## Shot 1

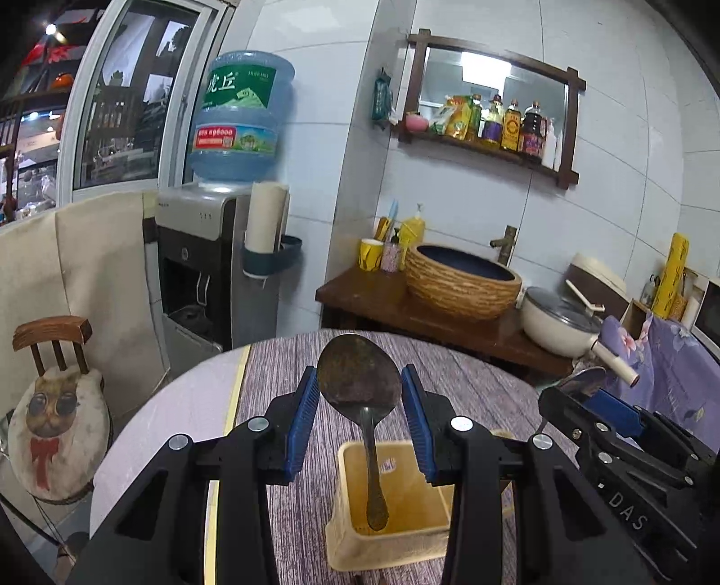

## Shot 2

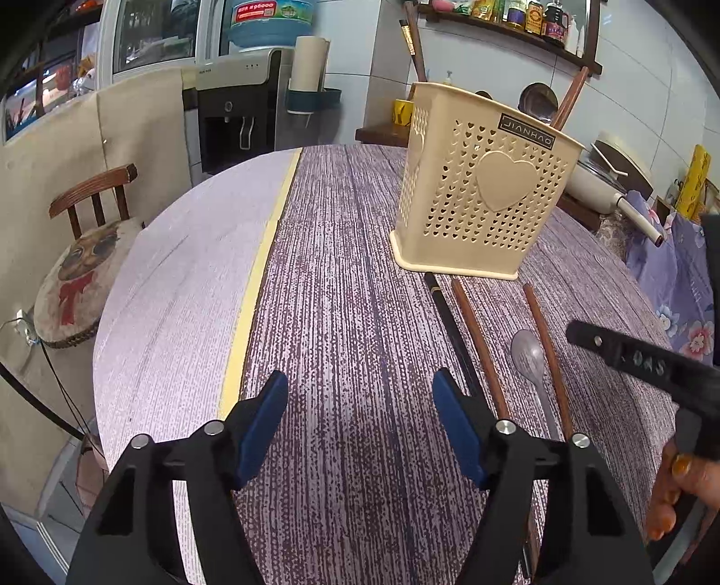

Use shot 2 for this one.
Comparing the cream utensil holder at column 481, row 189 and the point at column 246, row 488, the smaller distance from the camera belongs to the point at column 246, row 488.
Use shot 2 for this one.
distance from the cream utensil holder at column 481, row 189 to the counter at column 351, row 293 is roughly 0.128 m
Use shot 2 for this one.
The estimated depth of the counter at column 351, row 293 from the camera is 0.209 m.
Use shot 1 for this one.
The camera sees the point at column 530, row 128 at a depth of 0.705 m.
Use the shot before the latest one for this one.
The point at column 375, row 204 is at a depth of 1.083 m.
